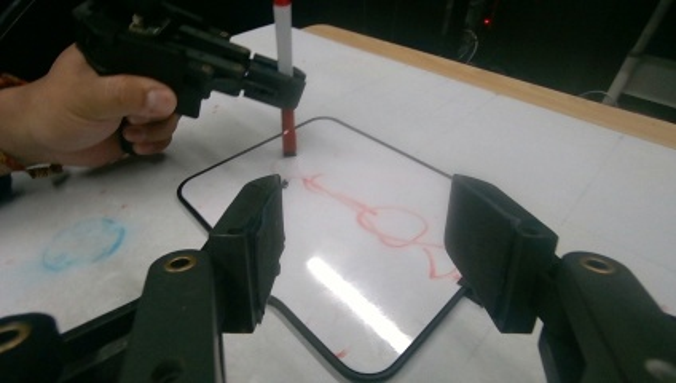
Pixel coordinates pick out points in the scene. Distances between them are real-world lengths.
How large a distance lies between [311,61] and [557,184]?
1.076 feet

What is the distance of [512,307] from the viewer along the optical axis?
0.079m

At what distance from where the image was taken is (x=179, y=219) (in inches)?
9.55

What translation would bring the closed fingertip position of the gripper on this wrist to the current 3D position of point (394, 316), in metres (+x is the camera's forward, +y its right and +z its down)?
(0.068, 0.021, 0.059)

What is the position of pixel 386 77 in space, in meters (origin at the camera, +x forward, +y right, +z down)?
(0.416, 0.059, -0.137)

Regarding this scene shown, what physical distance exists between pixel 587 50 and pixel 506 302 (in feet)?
5.664

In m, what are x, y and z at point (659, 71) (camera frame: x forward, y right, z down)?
(1.222, 1.140, -0.426)

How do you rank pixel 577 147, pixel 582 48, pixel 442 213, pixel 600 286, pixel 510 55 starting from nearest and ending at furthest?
1. pixel 600 286
2. pixel 442 213
3. pixel 577 147
4. pixel 582 48
5. pixel 510 55

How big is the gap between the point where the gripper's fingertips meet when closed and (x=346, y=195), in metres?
0.140

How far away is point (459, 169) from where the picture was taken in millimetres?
278

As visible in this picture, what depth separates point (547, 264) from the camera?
0.075 metres

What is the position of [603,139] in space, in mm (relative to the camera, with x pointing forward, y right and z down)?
(307, 238, -46)

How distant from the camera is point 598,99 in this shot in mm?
1400

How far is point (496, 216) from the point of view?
82 millimetres

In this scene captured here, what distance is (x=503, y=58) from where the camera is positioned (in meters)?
1.714

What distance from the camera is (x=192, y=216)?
24.5 centimetres

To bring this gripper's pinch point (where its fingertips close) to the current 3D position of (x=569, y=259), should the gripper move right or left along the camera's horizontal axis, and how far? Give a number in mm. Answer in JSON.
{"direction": "right", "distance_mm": 38}

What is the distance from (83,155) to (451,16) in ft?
5.629

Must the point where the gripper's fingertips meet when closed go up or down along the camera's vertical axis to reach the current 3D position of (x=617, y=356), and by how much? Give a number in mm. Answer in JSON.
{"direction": "down", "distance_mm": 17}

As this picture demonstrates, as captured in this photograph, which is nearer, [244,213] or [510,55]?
[244,213]

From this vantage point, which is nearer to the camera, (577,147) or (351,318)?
(351,318)

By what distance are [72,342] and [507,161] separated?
0.298 metres

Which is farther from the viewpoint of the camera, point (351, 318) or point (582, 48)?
point (582, 48)

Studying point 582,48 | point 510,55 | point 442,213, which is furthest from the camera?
point 510,55

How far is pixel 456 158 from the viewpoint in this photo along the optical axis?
29.0cm

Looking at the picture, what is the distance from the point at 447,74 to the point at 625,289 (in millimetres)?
449

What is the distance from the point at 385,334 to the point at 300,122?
22.6 centimetres
